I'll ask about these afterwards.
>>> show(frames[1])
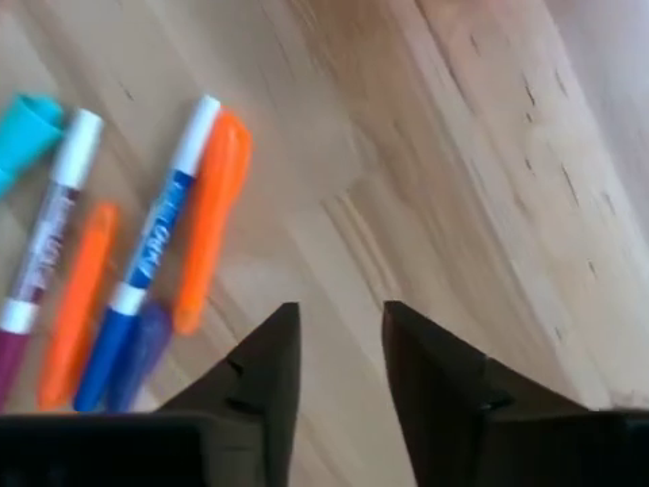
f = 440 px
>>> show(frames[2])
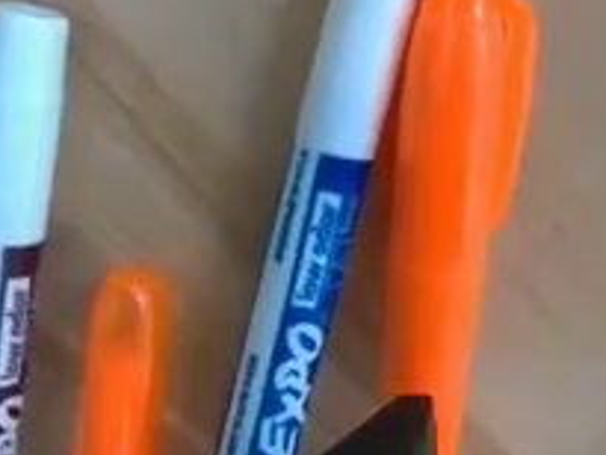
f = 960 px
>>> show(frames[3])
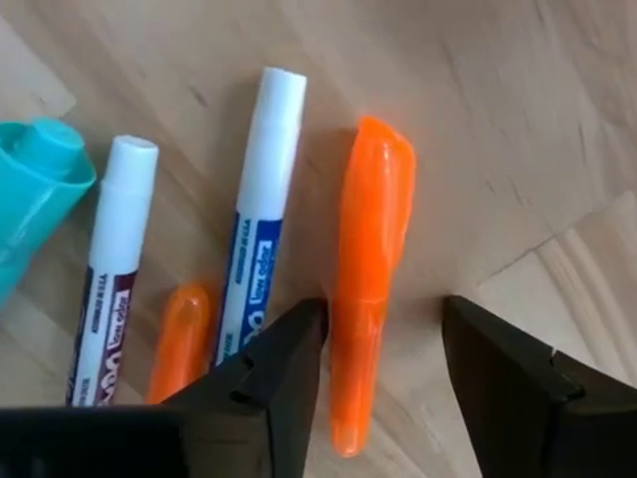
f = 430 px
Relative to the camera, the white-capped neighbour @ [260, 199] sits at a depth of 0.087m.
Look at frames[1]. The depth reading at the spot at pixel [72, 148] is 0.156m.
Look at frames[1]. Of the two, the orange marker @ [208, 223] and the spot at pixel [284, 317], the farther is the orange marker @ [208, 223].
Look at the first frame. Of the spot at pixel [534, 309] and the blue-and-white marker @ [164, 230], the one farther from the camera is the spot at pixel [534, 309].
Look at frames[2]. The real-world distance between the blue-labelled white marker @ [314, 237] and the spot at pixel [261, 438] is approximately 0.028m.
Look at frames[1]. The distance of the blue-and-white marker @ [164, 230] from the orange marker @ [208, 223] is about 0.017m.
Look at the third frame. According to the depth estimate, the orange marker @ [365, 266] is 0.091m from the camera.
